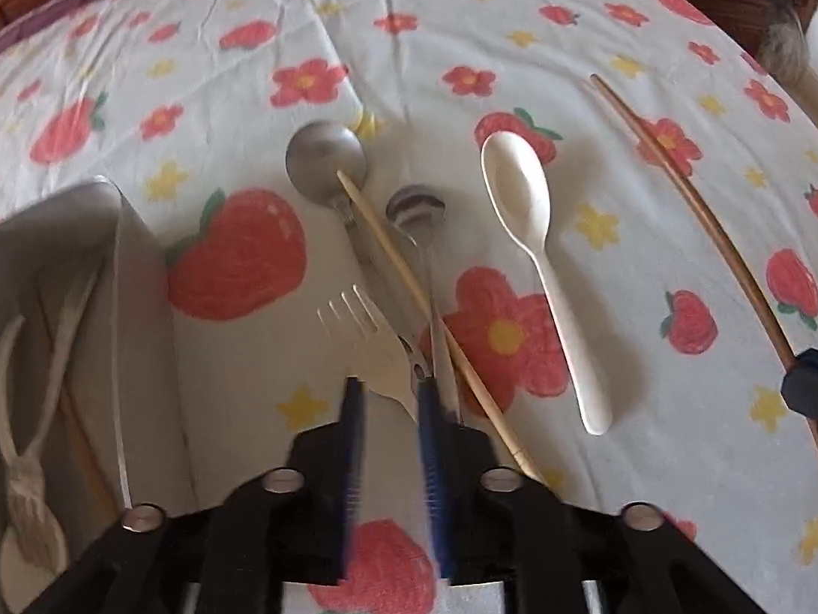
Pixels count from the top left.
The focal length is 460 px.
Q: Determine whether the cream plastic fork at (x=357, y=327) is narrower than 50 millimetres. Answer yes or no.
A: yes
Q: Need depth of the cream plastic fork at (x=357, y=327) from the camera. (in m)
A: 0.205 metres
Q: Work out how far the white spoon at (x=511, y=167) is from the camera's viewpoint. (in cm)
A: 23.1 centimetres
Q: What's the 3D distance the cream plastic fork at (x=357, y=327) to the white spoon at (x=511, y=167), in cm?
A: 11.4 centimetres
